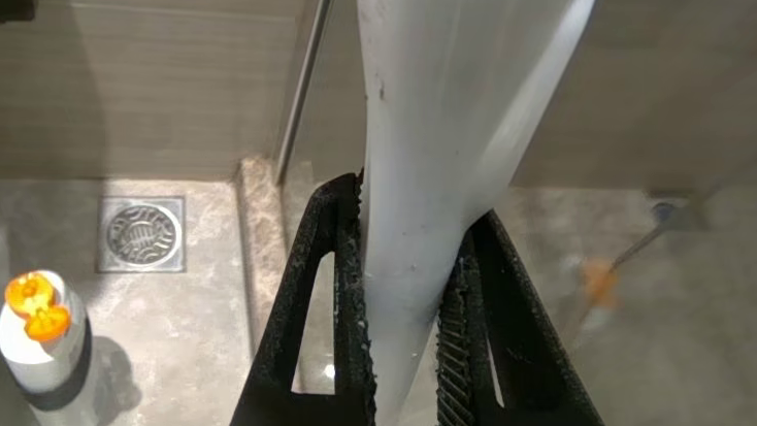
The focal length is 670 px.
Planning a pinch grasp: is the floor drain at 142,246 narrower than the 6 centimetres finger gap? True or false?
False

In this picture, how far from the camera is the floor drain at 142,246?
30.8 inches

